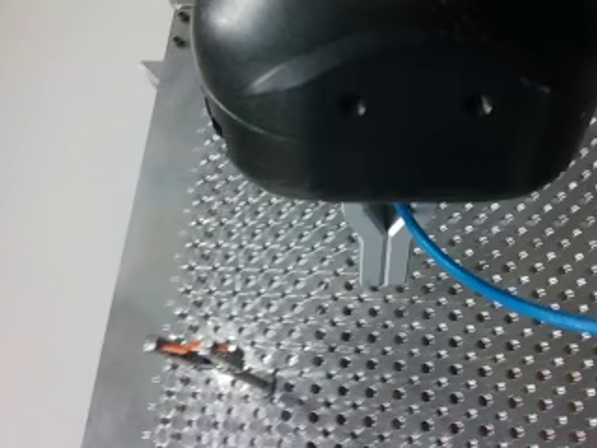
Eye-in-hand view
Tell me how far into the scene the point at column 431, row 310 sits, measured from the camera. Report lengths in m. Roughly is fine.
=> around 0.42 m
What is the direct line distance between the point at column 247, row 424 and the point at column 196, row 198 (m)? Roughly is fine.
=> around 0.19 m
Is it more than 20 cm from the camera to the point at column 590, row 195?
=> yes
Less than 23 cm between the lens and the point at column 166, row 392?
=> no
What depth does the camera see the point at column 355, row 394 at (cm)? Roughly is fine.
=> around 41 cm
